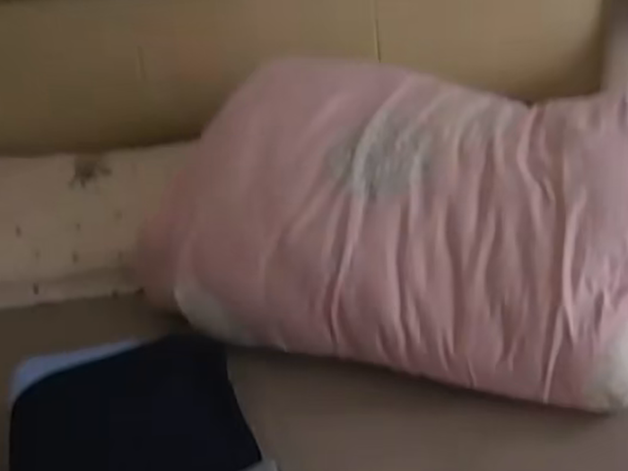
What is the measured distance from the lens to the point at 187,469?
1.00 m

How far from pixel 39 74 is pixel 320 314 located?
1.19 m

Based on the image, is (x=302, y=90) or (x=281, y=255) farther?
(x=302, y=90)

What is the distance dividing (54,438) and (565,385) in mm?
633

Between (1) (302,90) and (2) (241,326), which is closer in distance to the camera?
(2) (241,326)

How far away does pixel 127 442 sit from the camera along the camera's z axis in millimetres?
964

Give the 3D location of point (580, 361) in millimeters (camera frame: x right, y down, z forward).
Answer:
(310, 145, 796)

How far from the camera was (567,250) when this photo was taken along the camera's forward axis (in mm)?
837

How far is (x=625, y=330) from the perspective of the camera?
2.622 ft

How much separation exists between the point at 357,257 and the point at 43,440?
45.1 cm

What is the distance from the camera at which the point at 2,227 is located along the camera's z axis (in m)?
1.28

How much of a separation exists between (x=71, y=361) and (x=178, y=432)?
0.18m

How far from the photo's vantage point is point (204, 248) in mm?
970

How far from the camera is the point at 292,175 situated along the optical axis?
97.2cm

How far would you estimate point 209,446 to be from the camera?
1.02 metres

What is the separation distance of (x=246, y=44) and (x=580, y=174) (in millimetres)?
1060

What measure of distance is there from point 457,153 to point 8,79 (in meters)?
1.23

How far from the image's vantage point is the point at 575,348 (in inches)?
31.39

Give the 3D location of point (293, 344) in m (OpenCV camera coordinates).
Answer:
(-0.026, 0.145, 0.934)

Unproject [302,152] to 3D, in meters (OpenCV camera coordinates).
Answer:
(-0.012, -0.108, 1.000)
